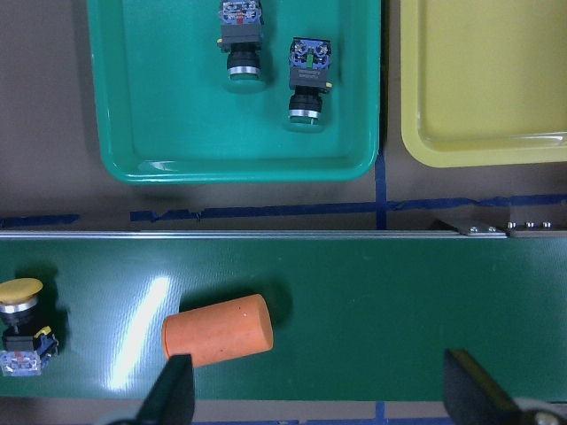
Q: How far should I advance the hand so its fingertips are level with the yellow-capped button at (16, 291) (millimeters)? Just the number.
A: 171
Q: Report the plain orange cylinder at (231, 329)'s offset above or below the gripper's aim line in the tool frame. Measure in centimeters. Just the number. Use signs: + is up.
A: -5.2
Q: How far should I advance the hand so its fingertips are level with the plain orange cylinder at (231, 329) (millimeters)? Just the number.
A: 157
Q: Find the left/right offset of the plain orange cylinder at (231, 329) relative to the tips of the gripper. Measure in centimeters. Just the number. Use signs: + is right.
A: -5.4
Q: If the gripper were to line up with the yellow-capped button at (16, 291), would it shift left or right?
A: left
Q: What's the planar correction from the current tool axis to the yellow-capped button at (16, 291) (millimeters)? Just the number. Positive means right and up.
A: -231, -26
